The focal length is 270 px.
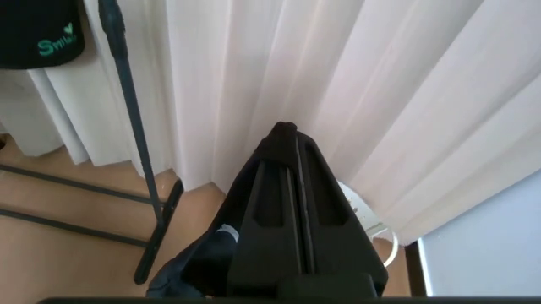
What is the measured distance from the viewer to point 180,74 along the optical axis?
71.7 centimetres

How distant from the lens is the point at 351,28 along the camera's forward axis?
564 mm

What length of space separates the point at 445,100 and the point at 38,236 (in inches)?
52.93

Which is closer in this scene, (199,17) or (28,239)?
(199,17)

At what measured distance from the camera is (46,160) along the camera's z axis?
1.140m

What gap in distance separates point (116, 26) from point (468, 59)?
67.1 centimetres

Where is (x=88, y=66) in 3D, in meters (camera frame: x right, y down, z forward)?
(-0.526, -0.249, 0.799)

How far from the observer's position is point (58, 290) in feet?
2.904

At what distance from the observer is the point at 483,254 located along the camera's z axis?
2.829ft

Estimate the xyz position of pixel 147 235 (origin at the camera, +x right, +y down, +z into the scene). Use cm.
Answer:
(-46.2, 31.9, 104.8)

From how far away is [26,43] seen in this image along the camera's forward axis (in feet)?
1.961

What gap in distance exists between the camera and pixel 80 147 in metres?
1.066

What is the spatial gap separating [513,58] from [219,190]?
3.436 feet

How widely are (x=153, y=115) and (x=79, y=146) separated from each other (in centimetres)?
38.2

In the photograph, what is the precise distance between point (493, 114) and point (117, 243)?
1222 millimetres

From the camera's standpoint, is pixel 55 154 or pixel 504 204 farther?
pixel 55 154

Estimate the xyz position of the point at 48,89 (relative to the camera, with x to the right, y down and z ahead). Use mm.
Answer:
(-668, -190, 830)

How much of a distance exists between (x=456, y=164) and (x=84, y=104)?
45.50 inches

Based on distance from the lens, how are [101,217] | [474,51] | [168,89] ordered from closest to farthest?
[474,51] < [168,89] < [101,217]

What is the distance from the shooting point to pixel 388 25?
0.557 m

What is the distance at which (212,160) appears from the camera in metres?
1.096

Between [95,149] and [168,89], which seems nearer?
[168,89]

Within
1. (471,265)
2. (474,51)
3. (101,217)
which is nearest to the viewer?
(474,51)
